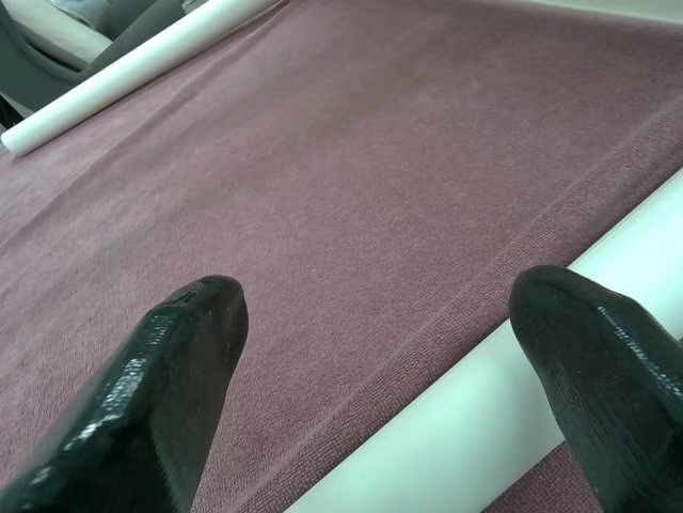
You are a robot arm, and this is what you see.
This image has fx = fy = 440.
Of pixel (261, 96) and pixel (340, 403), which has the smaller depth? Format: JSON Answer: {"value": "pixel (340, 403)"}
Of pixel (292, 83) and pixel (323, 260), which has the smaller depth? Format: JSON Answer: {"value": "pixel (323, 260)"}
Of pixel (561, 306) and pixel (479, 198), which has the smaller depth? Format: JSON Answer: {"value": "pixel (561, 306)"}
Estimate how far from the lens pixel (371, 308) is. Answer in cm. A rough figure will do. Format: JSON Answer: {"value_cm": 18}
